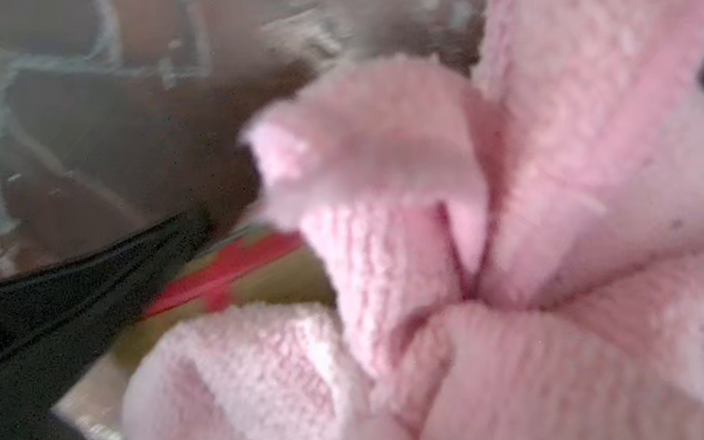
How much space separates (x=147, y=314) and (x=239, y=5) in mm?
75

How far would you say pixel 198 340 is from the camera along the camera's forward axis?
0.368 ft

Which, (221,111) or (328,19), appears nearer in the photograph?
(328,19)

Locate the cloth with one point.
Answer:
(541,274)

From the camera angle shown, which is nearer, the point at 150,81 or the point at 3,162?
the point at 150,81

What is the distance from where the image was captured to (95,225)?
0.221m

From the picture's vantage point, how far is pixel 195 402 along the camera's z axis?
0.380 ft

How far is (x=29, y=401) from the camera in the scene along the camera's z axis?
0.137 meters

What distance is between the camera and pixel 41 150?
0.209 metres

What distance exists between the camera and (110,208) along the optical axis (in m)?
0.213

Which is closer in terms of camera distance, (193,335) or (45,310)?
(193,335)

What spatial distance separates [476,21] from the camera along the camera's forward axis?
124 mm

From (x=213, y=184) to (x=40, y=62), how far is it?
0.065m

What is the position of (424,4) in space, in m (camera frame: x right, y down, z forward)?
(0.017, -0.048, 0.127)

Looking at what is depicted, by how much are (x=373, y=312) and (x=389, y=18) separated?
0.267 feet

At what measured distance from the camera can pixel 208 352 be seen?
0.364ft

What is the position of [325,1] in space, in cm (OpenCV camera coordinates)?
(-0.7, -5.1, 13.6)

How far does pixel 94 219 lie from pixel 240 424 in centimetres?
13.3
